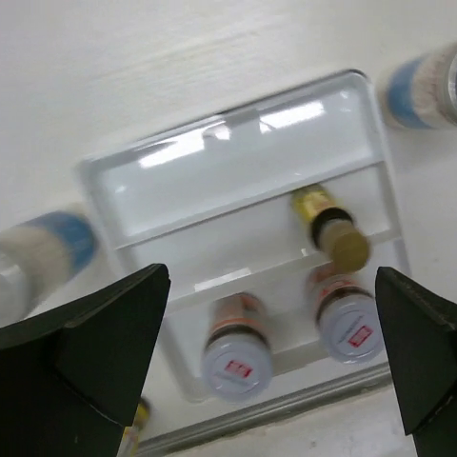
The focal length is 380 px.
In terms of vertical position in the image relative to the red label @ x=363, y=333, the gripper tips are further up.
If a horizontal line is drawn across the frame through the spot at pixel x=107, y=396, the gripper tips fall above it.
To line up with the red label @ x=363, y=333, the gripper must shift right.
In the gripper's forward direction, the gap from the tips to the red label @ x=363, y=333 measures 2.1 in.
